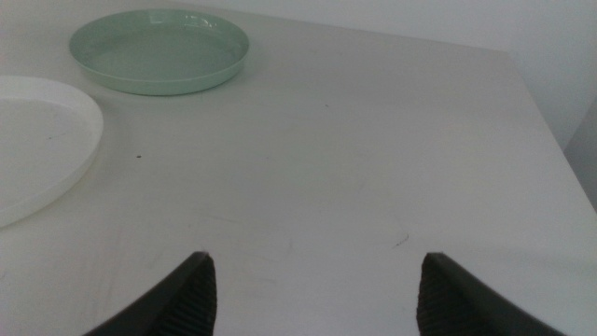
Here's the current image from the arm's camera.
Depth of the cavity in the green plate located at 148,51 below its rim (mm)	18 millimeters
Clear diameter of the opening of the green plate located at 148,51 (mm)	175 millimeters
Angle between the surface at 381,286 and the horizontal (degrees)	0 degrees
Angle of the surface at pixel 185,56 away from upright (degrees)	89 degrees
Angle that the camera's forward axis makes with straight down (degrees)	51 degrees
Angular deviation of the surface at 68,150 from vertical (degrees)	89 degrees
